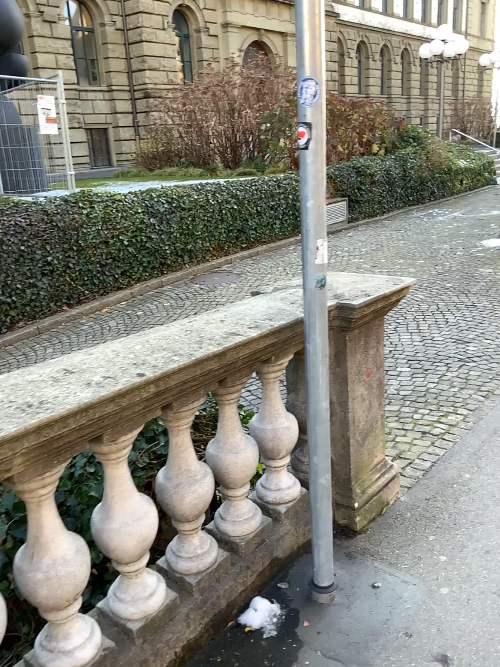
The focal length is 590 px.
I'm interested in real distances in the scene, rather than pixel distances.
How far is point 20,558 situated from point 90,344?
0.60m

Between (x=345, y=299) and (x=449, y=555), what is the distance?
1131 mm

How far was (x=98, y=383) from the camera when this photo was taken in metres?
1.46

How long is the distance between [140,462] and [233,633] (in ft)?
2.27

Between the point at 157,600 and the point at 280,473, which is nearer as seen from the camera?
the point at 157,600

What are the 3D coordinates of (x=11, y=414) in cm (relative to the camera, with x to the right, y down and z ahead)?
(-52, 18, 130)

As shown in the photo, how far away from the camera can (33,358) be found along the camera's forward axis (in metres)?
1.61

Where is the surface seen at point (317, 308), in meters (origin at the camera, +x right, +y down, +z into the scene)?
(0.23, -0.09, 2.01)

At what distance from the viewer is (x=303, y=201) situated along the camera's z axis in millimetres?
1752

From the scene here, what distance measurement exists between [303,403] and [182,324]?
83 centimetres

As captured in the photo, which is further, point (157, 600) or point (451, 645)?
point (451, 645)

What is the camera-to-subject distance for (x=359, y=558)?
2426 mm

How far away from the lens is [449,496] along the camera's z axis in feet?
9.36

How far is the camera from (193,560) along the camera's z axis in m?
2.04

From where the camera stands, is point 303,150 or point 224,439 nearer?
point 303,150

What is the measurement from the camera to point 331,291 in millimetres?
2409

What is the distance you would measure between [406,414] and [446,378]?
0.75 metres

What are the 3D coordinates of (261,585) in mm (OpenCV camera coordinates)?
(42, 950, 2231)

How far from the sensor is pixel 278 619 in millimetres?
2081

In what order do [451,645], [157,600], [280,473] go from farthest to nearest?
[280,473]
[451,645]
[157,600]

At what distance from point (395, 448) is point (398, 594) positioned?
48.7 inches

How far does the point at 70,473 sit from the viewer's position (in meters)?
2.16

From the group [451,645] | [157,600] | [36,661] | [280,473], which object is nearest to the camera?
[36,661]
